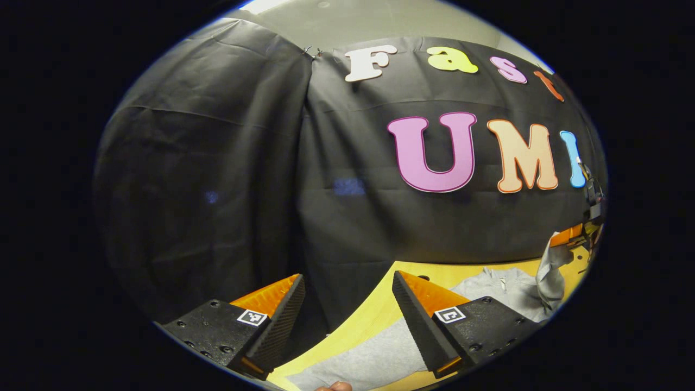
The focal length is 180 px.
Q: distance between pixel [433, 193] and pixel [416, 298] in inches? Leave out the unit.
=> 22.1
Estimate how far from the lens pixel [353, 152] is. Measure in inches. Leave out the unit.
=> 27.3
camera to pixel [416, 239] distance pls
Measure in inches. Leave out the unit.
=> 24.3
quick q: pixel [416, 298] under 2 inches from the cam? Return a boolean.
=> false
How far into the scene is pixel [214, 257], counting from the camera in inches? Leave out the unit.
=> 13.0
How far back from the lens is pixel [433, 193] in inches? Leave out the unit.
=> 22.7
